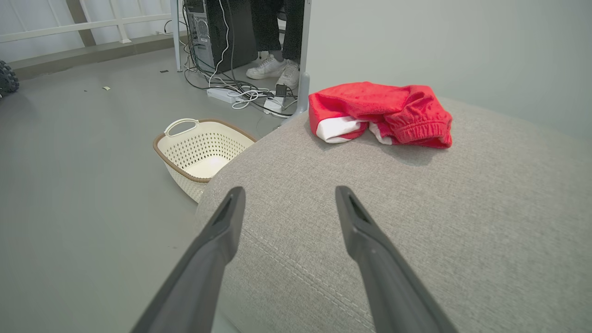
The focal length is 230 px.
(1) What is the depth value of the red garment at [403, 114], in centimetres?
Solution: Approx. 23.9 cm
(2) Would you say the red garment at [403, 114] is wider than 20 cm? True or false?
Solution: False
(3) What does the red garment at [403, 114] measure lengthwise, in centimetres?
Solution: Approx. 16.1 cm
